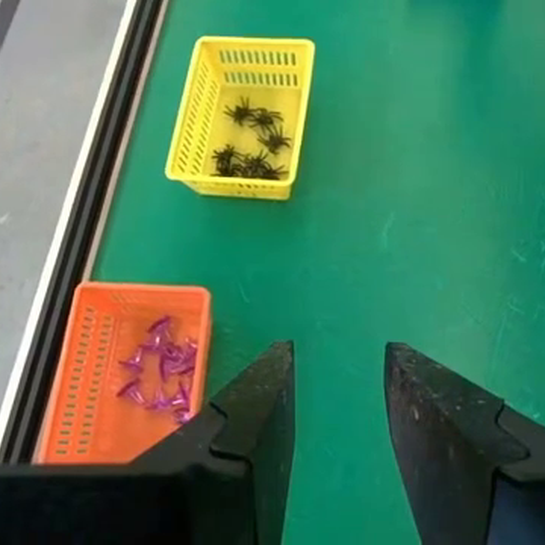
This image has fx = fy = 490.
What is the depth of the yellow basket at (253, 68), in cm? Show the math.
Physical span ≈ 11.9 cm
Edges: (181, 106), (304, 124)
Span in pixels = √((304 − 181)² + (124 − 106)²) = 124 px
Depth = focal length × physical span / span in pixels = 490 × 11.9 / 124 = 47.0 cm
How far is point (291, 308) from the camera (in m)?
0.434
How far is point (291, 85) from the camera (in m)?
0.496
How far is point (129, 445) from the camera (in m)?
0.407
